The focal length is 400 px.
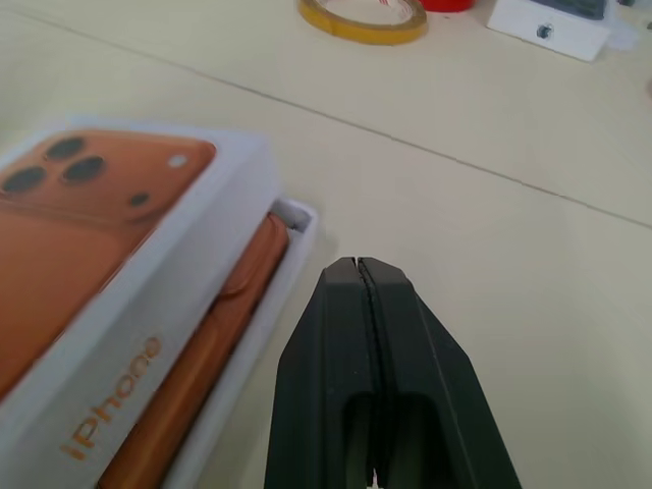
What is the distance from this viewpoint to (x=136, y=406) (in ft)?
0.324

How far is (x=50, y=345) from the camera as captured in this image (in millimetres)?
86

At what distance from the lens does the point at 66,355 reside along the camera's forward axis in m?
0.085

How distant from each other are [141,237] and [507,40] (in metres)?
0.371

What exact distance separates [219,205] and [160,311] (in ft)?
0.118

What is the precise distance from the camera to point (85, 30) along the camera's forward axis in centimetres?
27.5

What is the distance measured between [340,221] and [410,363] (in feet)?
0.413

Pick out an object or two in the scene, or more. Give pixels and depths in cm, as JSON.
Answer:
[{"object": "phone", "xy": [210, 367], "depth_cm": 11.6}, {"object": "white box", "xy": [266, 297], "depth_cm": 14.4}]

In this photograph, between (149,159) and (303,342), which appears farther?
(149,159)

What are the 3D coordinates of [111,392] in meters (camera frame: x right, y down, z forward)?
(-0.048, 0.034, 0.092)

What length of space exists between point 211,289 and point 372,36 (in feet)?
0.876

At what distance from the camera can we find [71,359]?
8.4cm

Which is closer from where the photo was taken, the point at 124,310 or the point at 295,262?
the point at 124,310

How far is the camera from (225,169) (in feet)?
0.418

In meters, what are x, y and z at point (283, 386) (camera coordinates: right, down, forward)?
(-0.006, 0.022, 0.061)

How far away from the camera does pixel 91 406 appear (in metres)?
0.087

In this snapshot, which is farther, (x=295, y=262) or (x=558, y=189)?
(x=558, y=189)

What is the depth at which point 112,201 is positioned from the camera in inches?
4.76
